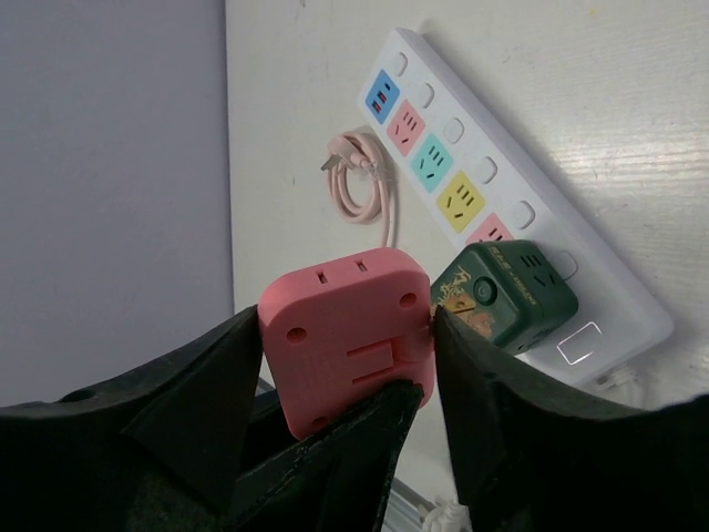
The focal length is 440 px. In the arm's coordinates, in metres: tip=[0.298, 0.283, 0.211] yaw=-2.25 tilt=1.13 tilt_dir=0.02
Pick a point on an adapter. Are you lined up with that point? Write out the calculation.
Adapter: pixel (501, 287)
Going straight down, the gripper lands at: (594, 277)
Offset right in the picture ≈ -0.019 m
Offset up in the picture ≈ -0.002 m
Picture right, in the arm's axes = (cos(yaw), sin(yaw)) = (cos(-2.25), sin(-2.25)) = (-0.628, -0.778)
Picture up, in the arm's axes = (-sin(yaw), cos(yaw)) = (0.778, -0.628)
Move = offset right × picture right + offset up × picture up = -0.019 × (-0.628, -0.778) + (-0.002) × (0.778, -0.628) = (0.010, 0.016) m
Goal = tip + move = (0.298, 0.283) + (0.010, 0.016) = (0.308, 0.299) m
Length of the move = √(0.010² + 0.016²) = 0.019 m
Lined up (within 0.02 m)? 0.019 < 0.02, so yes
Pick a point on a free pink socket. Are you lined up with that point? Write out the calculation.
Free pink socket: pixel (343, 321)
Going straight down, the gripper lands at: (594, 277)
Offset right in the picture ≈ 0.015 m, ignoring height (the point only appears left of the landing spot because of the viewpoint)
Offset up in the picture ≈ 0.004 m
Picture right, in the arm's axes = (cos(yaw), sin(yaw)) = (cos(-2.25), sin(-2.25)) = (-0.628, -0.778)
Picture up, in the arm's axes = (-sin(yaw), cos(yaw)) = (0.778, -0.628)
Move = offset right × picture right + offset up × picture up = 0.015 × (-0.628, -0.778) + 0.004 × (0.778, -0.628) = (-0.006, -0.014) m
Goal = tip + move = (0.298, 0.283) + (-0.006, -0.014) = (0.292, 0.269) m
Length of the move = √((-0.006)² + (-0.014)²) = 0.015 m
Lined up (within 0.02 m)? 0.015 < 0.02, so yes
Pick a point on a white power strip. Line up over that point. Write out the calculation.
White power strip: pixel (483, 188)
Going straight down, the gripper lands at: (594, 277)
Offset right in the picture ≈ -0.078 m
Offset up in the picture ≈ 0.053 m
Picture right, in the arm's axes = (cos(yaw), sin(yaw)) = (cos(-2.25), sin(-2.25)) = (-0.628, -0.778)
Picture up, in the arm's axes = (-sin(yaw), cos(yaw)) = (0.778, -0.628)
Move = offset right × picture right + offset up × picture up = -0.078 × (-0.628, -0.778) + 0.053 × (0.778, -0.628) = (0.090, 0.027) m
Goal = tip + move = (0.298, 0.283) + (0.090, 0.027) = (0.388, 0.310) m
Length of the move = √(0.090² + 0.027²) = 0.094 m
Lined up before moving (within 0.02 m)? 0.094 ≥ 0.02, so no
